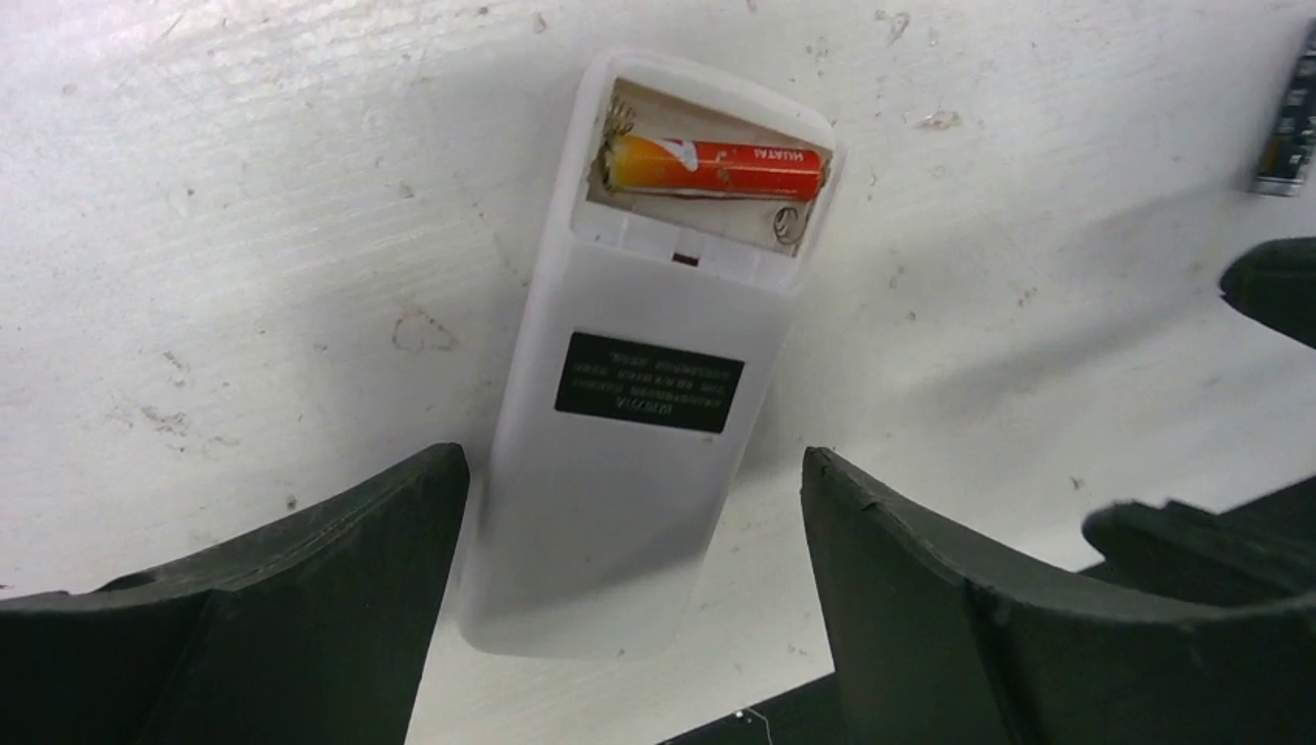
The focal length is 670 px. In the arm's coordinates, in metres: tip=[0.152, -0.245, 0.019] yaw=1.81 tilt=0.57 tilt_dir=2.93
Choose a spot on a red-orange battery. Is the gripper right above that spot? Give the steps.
Red-orange battery: pixel (651, 166)
Going straight down, the gripper lands at: (631, 457)
Offset right in the image: about 0.003 m
Offset up in the image: about 0.062 m
Image right, in the arm's axes = (cos(yaw), sin(yaw)) = (cos(1.81), sin(1.81)) = (-0.237, 0.972)
Image up, in the arm's axes = (-sin(yaw), cos(yaw)) = (-0.972, -0.237)
Move = offset right * image right + offset up * image up = 0.003 * (-0.237, 0.972) + 0.062 * (-0.972, -0.237) = (-0.061, -0.012) m
Goal = tip + move = (0.152, -0.245) + (-0.061, -0.012) = (0.091, -0.257) m
Distance to move = sqrt((-0.061)^2 + (-0.012)^2) = 0.062 m
Lined up (within 0.02 m)? 0.062 >= 0.02, so no
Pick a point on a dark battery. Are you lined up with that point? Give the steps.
Dark battery: pixel (1276, 163)
Going straight down, the gripper lands at: (631, 457)
Offset right in the image: about 0.173 m
Offset up in the image: about 0.061 m
Image right, in the arm's axes = (cos(yaw), sin(yaw)) = (cos(1.81), sin(1.81)) = (-0.237, 0.972)
Image up, in the arm's axes = (-sin(yaw), cos(yaw)) = (-0.972, -0.237)
Move = offset right * image right + offset up * image up = 0.173 * (-0.237, 0.972) + 0.061 * (-0.972, -0.237) = (-0.100, 0.154) m
Goal = tip + move = (0.152, -0.245) + (-0.100, 0.154) = (0.052, -0.091) m
Distance to move = sqrt((-0.100)^2 + 0.154^2) = 0.184 m
Lined up (within 0.02 m)? 0.184 >= 0.02, so no
